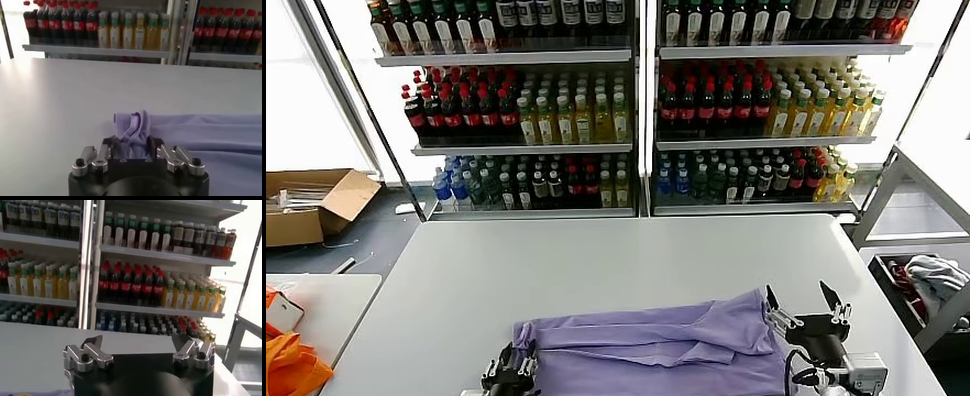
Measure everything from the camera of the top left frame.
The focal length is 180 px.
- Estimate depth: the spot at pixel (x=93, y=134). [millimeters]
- approx. 257 mm
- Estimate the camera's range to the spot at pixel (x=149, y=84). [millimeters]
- approx. 424 mm
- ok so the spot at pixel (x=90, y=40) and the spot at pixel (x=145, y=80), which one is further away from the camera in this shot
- the spot at pixel (x=90, y=40)
